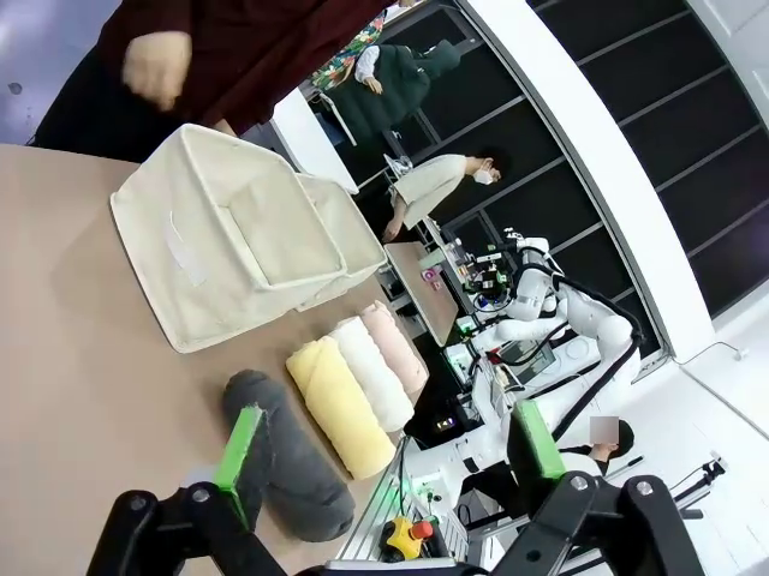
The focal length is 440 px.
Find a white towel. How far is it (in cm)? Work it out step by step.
Location: (382, 389)
Edges: (343, 320), (403, 425)
Size in the image = √((403 - 343)² + (425 - 320)²) = 121 px
Actual size ≈ 21.3 cm
Depth = focal length × actual size / size in the image = 440 × 21.3 / 121 = 77.5 cm
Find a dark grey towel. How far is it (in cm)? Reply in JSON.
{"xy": [305, 492], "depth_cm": 43.6}
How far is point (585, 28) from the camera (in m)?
4.002
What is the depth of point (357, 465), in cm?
59.8
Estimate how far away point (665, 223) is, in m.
4.042
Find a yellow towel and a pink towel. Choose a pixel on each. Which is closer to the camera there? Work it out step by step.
Yellow towel: at (334, 399), depth ≈ 60.1 cm
Pink towel: at (388, 336), depth ≈ 93.7 cm
Depths: 60.1 < 93.7
Answer: yellow towel
